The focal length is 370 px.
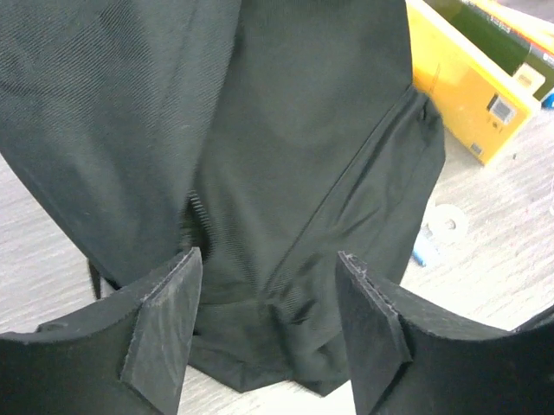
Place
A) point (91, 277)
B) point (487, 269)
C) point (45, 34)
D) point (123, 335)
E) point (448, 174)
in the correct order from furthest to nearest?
point (448, 174) → point (487, 269) → point (91, 277) → point (45, 34) → point (123, 335)

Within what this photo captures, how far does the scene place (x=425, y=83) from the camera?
550 millimetres

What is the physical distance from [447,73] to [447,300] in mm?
296

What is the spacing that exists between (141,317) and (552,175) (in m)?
0.64

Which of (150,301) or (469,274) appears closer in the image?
(150,301)

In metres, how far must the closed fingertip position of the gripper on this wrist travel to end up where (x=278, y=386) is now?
0.32

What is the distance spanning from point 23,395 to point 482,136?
1.892ft

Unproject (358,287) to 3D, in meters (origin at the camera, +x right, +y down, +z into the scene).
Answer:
(0.023, 0.023, 0.107)

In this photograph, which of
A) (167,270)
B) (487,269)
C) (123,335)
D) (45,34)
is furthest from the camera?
(487,269)

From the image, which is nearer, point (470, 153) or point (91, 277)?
point (91, 277)

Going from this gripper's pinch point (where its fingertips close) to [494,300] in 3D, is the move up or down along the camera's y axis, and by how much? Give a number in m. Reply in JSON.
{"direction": "down", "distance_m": 0.097}

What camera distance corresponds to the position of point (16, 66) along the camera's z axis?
15.6cm

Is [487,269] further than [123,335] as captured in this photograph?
Yes

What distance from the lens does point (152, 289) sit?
0.10m

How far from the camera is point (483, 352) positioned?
0.151 feet

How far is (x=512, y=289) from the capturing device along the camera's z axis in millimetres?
472

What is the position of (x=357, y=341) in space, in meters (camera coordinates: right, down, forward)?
(0.024, 0.040, 0.112)

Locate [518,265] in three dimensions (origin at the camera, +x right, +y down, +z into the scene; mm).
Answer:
(315, 76, 486)

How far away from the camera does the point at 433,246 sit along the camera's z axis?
1.607 feet

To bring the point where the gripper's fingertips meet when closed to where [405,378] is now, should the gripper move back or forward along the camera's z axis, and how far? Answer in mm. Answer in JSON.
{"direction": "back", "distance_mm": 78}

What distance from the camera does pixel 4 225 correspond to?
47.3cm

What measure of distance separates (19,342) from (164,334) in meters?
0.06

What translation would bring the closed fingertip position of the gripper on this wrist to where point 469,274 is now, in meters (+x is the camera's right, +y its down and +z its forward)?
(0.251, 0.067, 0.328)

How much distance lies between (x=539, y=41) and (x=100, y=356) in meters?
0.60

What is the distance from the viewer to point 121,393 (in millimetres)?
72

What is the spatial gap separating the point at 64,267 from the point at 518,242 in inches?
23.13

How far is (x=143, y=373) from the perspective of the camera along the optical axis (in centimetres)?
8.3
